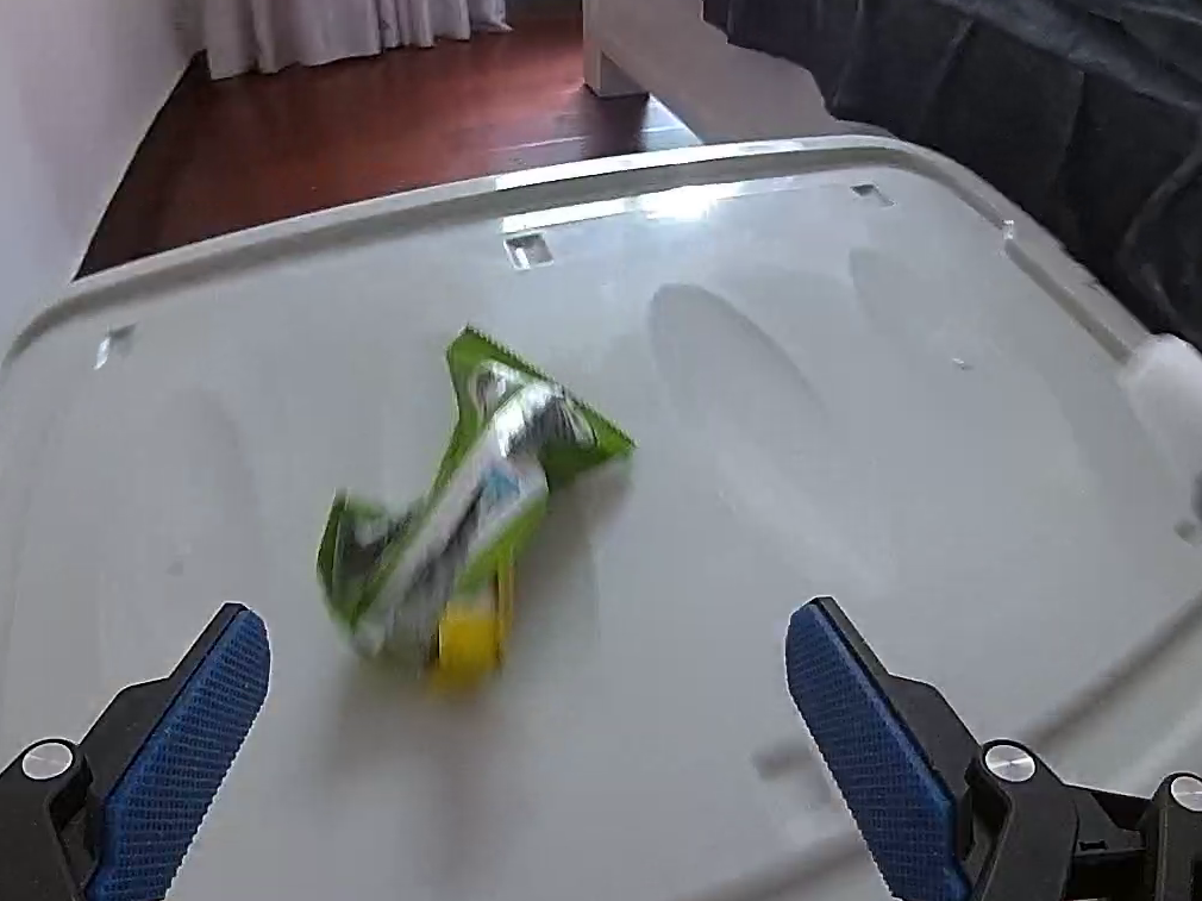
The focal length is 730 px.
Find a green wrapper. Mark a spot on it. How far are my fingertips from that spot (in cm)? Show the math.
Where the fingertips would meet: at (531, 614), depth ~ 13.1 cm
Green wrapper: at (459, 486), depth ~ 22.2 cm
Ahead = object depth - fingertip depth = 22.2 - 13.1 = 9.1 cm
Right of the fingertips ~ -2.2 cm
Down from the fingertips ~ -1.6 cm
Total distance = sqrt(ahead**2 + right**2 + down**2) = sqrt(9.1**2 + (-2.2)**2 + (-1.6)**2) = 9.5 cm
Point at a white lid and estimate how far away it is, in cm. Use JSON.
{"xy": [763, 838], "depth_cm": 17.4}
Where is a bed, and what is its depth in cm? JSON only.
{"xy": [1062, 41], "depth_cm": 35.0}
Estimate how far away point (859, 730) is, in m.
0.08
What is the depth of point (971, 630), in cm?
21.4
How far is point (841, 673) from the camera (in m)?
0.09
